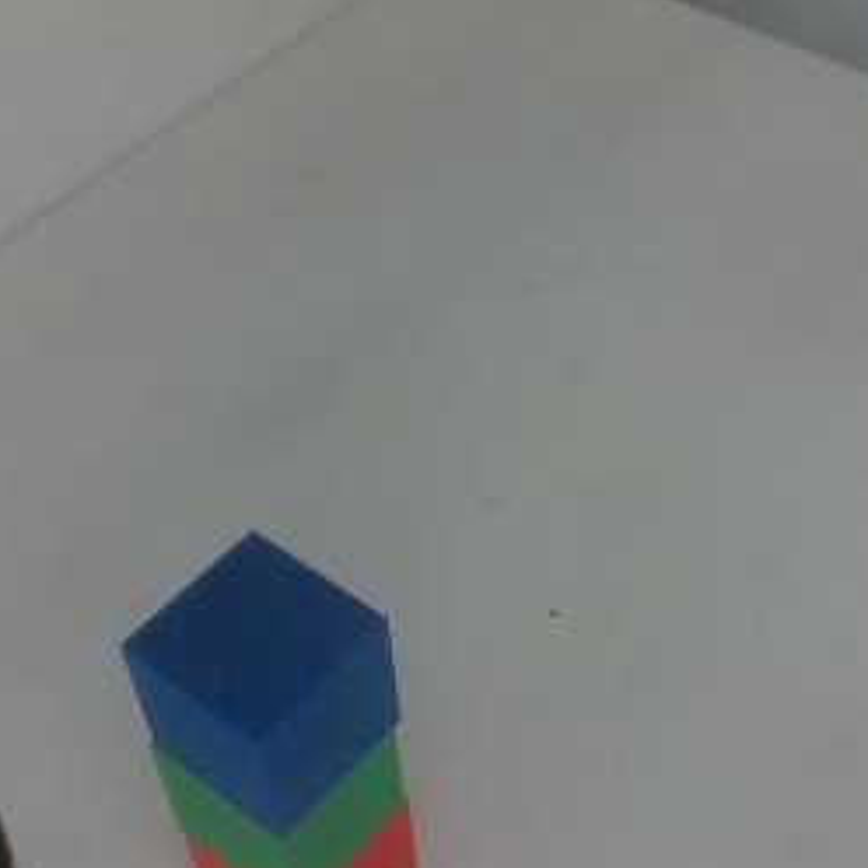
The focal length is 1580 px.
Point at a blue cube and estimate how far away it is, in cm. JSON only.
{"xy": [260, 663], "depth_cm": 40.2}
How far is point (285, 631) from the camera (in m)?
0.41
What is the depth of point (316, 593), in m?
0.41
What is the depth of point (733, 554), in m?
0.62
